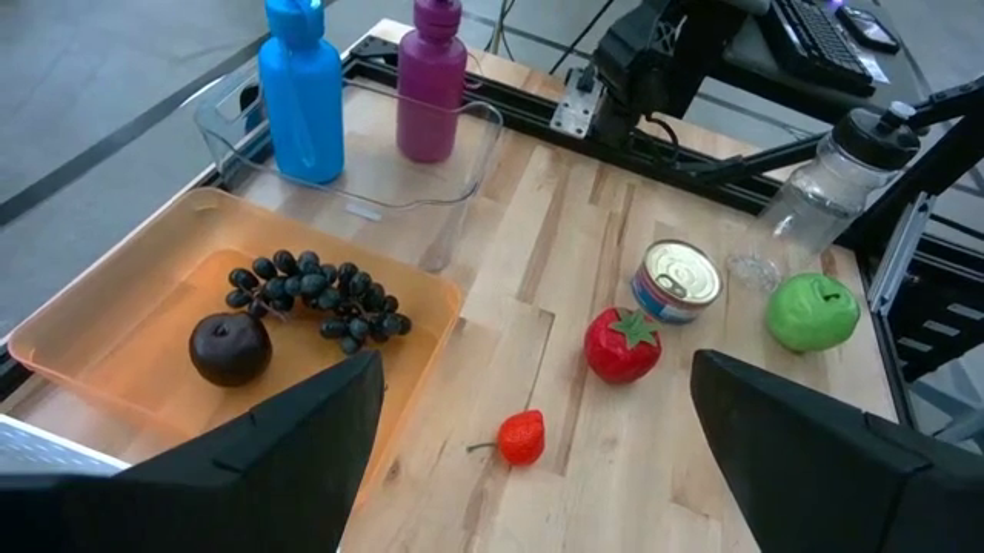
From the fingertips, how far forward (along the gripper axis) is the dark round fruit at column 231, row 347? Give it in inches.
approx. 8.8 in

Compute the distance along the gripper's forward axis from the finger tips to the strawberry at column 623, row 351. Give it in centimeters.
approx. 27.7 cm

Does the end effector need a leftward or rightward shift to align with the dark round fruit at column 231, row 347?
left

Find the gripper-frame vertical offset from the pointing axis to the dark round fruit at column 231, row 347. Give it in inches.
down by 4.4 in

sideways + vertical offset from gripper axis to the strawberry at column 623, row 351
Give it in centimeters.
right by 9.6 cm; down by 14.3 cm

